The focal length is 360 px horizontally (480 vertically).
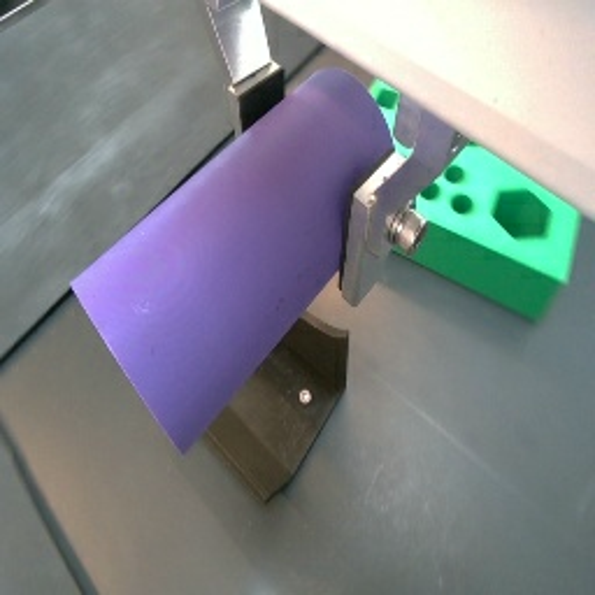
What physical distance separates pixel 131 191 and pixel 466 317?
38.4cm

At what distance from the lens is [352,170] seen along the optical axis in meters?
0.12

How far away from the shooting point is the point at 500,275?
0.33m

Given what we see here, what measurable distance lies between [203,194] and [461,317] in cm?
30.8

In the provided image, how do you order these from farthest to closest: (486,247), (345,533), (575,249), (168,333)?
(575,249)
(486,247)
(345,533)
(168,333)

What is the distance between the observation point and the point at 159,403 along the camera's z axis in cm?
9.3

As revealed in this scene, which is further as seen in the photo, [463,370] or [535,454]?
[463,370]

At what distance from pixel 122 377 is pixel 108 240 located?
13.4 centimetres

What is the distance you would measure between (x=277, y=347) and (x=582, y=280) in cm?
30.2

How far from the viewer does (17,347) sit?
0.38 meters

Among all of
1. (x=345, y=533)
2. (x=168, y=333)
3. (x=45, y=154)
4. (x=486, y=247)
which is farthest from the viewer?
(x=45, y=154)

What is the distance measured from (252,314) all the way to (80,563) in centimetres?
28.3

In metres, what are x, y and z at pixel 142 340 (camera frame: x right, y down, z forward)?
(-0.037, 0.008, 0.091)

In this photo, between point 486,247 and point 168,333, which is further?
point 486,247

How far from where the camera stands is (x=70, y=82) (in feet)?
1.34

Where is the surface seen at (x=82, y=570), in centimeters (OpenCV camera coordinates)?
(-16.4, 16.1, 28.2)

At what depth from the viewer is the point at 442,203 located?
0.34 metres

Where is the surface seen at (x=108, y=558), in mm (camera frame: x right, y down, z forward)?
(-144, 155, 284)

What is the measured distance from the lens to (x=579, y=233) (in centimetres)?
37.6

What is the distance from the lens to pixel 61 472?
1.042 feet

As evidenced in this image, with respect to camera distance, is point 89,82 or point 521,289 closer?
point 521,289

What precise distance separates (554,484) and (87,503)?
14.85 inches

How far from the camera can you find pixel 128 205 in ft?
1.41
